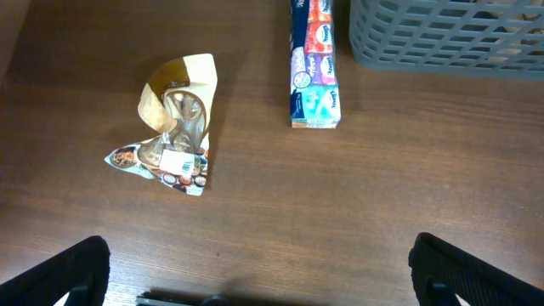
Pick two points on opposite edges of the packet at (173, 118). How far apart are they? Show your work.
Physical size ≈ 19.9 cm
Edges: (152, 179), (196, 56)
Size in pixels = √((196 - 152)² + (179 - 56)²) = 131 px
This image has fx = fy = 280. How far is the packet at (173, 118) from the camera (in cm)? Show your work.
Distance = focal length × physical size / size in pixels = 280 × 19.9 / 131 = 42.5 cm
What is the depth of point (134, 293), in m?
0.412
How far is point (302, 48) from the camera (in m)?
0.421
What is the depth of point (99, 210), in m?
0.444
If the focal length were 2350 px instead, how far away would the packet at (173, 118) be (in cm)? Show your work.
Distance = focal length × physical size / size in pixels = 2350 × 19.9 / 131 = 357.0 cm
